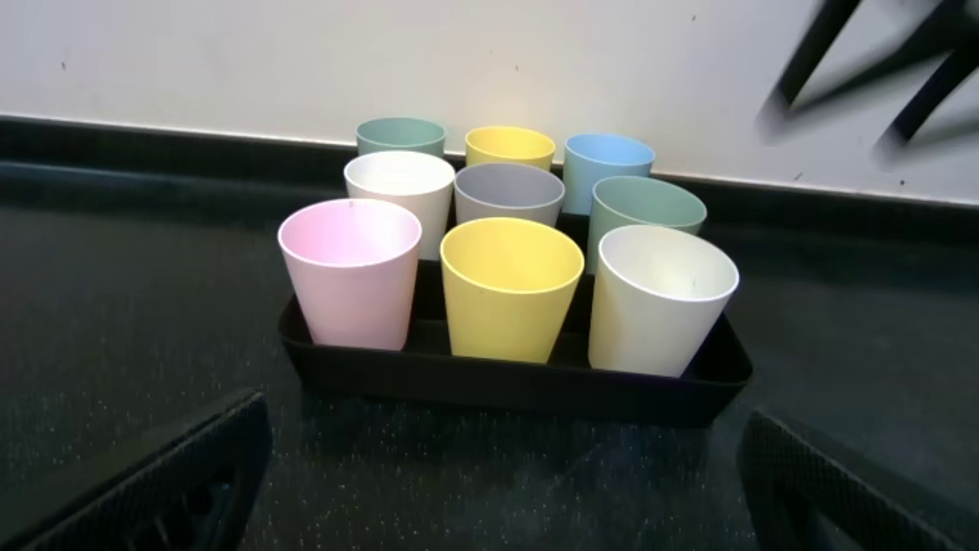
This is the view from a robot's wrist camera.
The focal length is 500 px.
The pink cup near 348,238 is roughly 6 cm across.
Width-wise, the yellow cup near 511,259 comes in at 6 cm.
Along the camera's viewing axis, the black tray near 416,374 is 27 cm out.
